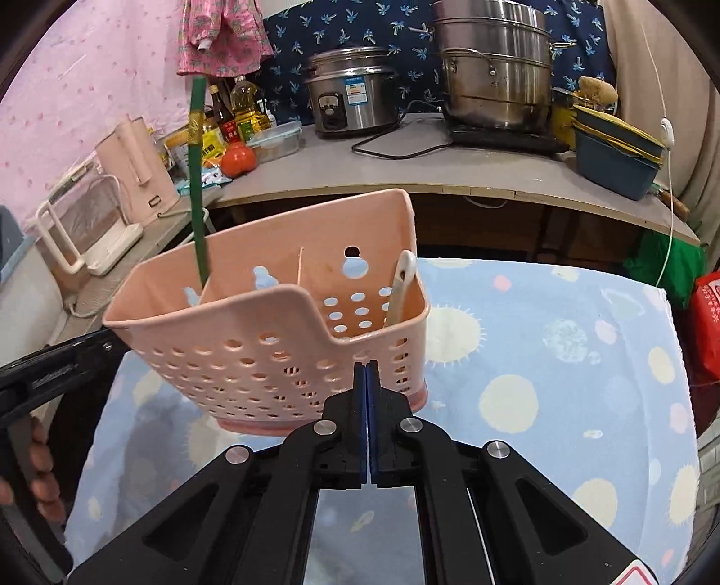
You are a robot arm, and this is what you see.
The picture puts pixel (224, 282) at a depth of seventeen centimetres.
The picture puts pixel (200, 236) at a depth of fourteen centimetres.
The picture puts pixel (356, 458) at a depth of seven centimetres.
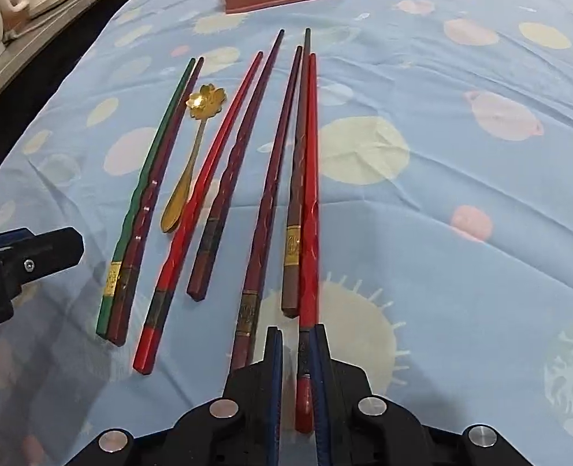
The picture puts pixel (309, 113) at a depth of twenty-one centimetres.
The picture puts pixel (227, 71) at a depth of twenty-six centimetres.
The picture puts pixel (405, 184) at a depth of seventeen centimetres.
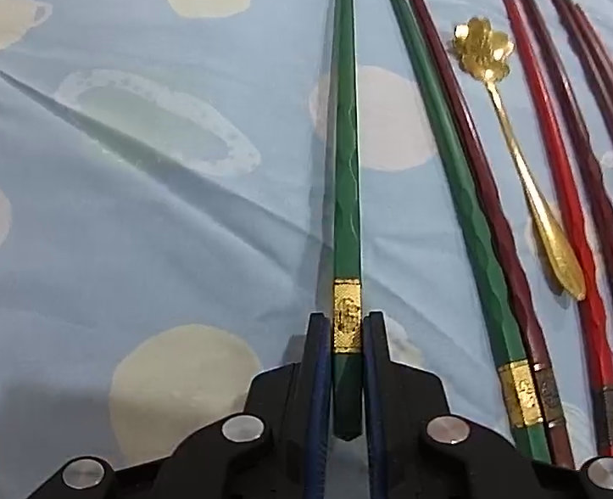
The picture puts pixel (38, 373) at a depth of thirteen centimetres.
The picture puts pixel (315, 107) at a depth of seventeen centimetres.
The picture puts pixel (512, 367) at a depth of fourteen centimetres.
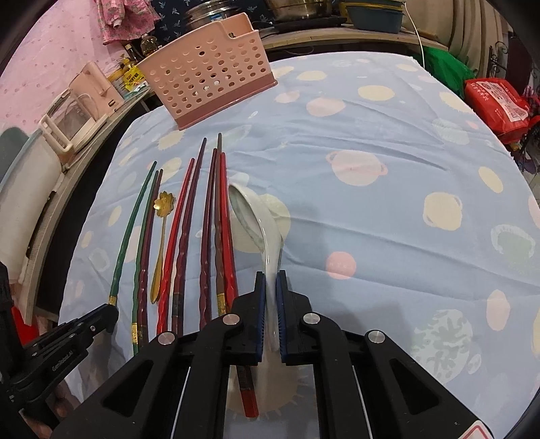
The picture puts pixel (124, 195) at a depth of twenty-six centimetres.
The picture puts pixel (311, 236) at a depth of fourteen centimetres.
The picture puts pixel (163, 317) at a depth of fourteen centimetres.
